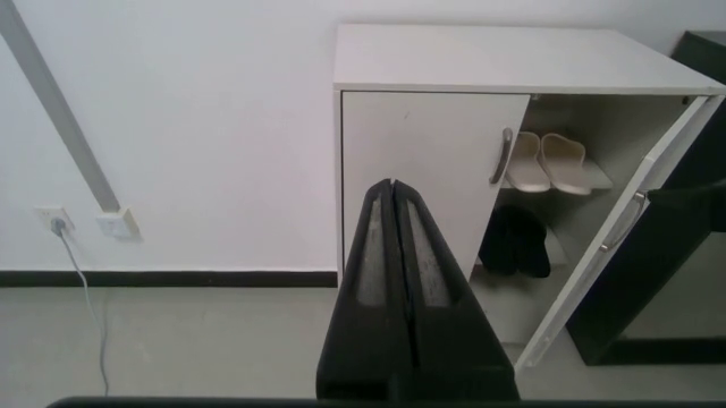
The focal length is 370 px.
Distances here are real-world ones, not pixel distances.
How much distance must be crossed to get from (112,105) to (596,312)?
53.24 inches

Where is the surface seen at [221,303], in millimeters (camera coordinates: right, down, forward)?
(-456, 307, 1209)

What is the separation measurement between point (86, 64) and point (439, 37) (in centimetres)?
72.9

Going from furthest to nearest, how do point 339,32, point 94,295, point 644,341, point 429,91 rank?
point 94,295, point 644,341, point 339,32, point 429,91

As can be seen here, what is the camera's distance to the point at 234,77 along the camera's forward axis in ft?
2.641

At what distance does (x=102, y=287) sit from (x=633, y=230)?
1570mm

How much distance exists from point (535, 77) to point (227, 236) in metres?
0.912

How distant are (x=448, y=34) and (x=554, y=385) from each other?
3.321 ft

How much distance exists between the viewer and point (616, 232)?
0.714 meters

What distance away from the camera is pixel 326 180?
38.20 inches

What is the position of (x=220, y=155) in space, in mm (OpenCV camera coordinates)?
(-353, -134, 929)

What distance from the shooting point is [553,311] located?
0.892 metres

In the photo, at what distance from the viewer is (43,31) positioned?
73.6 cm

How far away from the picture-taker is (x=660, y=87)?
0.527 m

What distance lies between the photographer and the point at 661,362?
44.06 inches

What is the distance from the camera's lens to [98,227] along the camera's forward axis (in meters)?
1.068

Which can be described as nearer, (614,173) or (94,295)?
(614,173)

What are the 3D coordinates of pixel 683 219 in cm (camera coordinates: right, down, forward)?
(64.3, 2.0, 73.4)

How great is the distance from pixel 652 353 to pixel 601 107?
30.77 inches

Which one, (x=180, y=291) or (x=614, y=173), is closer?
(x=614, y=173)

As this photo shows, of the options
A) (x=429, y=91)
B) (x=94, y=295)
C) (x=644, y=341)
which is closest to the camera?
(x=429, y=91)

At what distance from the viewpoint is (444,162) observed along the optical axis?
1.955ft

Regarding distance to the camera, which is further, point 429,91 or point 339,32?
point 339,32
